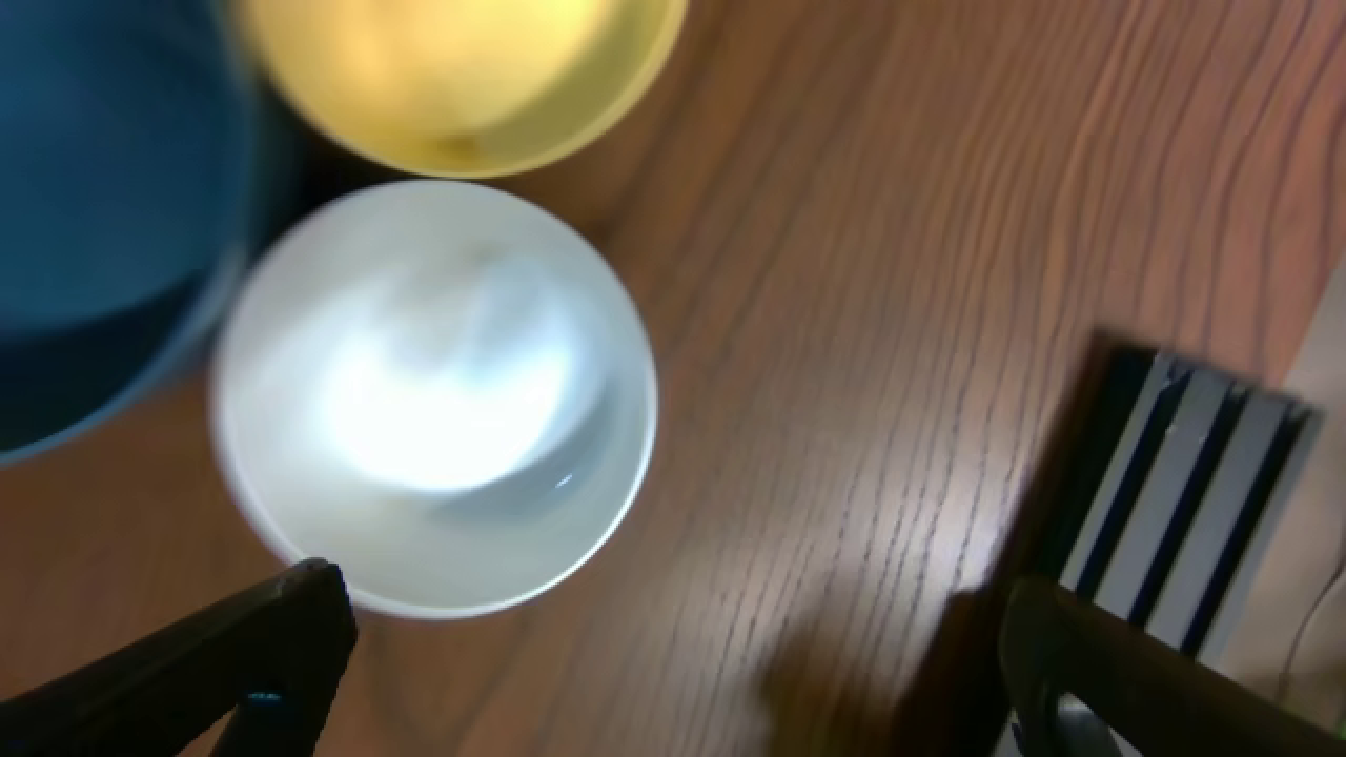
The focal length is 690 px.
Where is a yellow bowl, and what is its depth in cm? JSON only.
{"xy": [465, 87], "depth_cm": 22.3}
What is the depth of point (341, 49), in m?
0.219
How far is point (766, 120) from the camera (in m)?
0.225
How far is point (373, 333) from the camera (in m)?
0.227
